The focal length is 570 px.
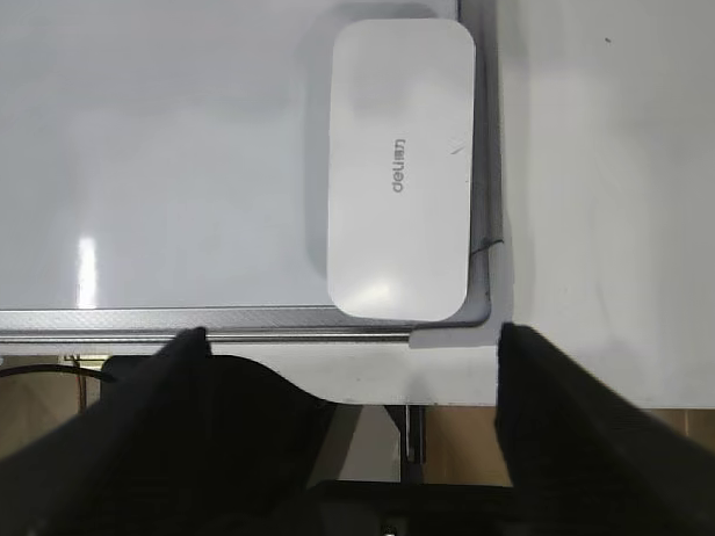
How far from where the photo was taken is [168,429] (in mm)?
96

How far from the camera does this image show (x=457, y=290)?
26.6 centimetres

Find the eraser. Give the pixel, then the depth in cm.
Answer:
(401,168), 26.8 cm

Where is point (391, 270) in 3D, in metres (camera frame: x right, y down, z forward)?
(0.016, 0.001, 0.270)

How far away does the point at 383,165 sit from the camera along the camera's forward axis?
0.269 m

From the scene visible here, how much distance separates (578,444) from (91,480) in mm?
66

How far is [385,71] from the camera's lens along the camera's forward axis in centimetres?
26.9

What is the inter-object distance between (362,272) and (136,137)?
144mm

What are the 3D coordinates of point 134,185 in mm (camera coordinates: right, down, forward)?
(-121, -45, 307)

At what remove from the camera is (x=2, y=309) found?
1.072 ft

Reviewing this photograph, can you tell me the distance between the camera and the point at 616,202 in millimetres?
279

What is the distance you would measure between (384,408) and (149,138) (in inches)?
7.70

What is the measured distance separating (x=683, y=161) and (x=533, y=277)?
89 millimetres

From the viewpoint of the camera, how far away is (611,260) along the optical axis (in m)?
0.283

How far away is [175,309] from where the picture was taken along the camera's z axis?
31.3 centimetres
